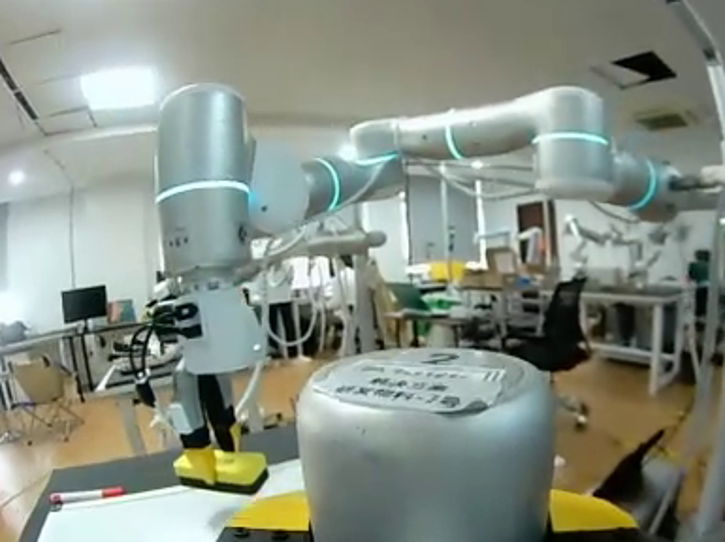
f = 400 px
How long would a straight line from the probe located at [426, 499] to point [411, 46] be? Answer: The distance of the probe located at [426, 499] from point [411, 46] is about 3091 millimetres.
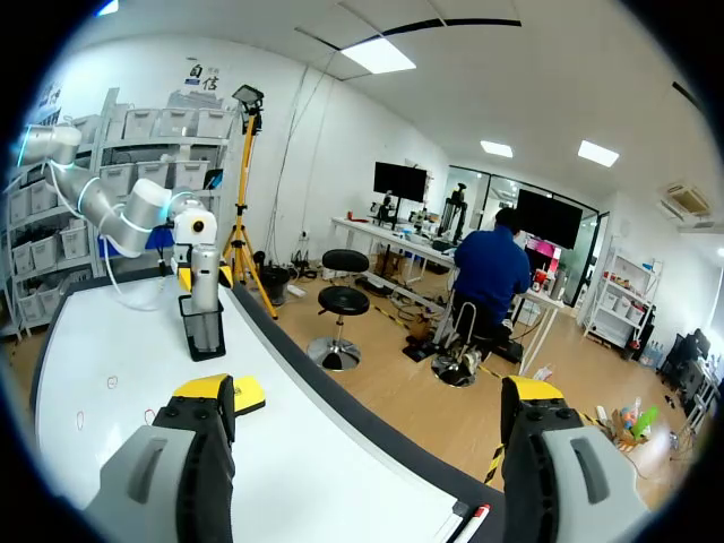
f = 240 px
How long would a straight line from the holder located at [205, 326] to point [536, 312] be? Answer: The distance of the holder located at [205, 326] from point [536, 312] is about 3687 millimetres.
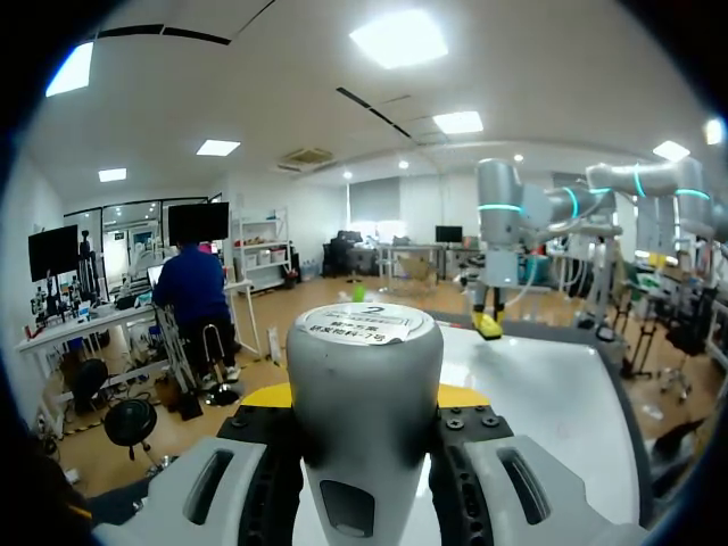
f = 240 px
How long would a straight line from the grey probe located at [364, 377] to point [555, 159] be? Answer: The distance of the grey probe located at [364, 377] from point [555, 159] is about 5016 millimetres.
